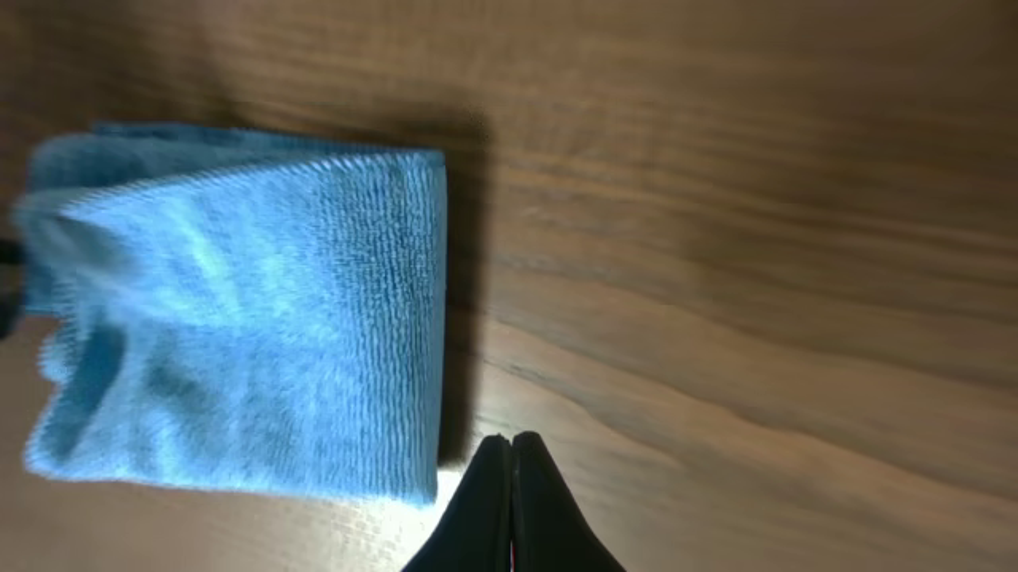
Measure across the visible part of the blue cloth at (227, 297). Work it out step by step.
Physical size ≈ 12.5 cm
Opposite edges: (216, 489), (238, 130)
Size in pixels = √((238 - 216)² + (489 - 130)²) = 360 px
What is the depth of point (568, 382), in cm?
17.1
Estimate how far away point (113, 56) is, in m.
0.207
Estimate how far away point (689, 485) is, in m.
0.163
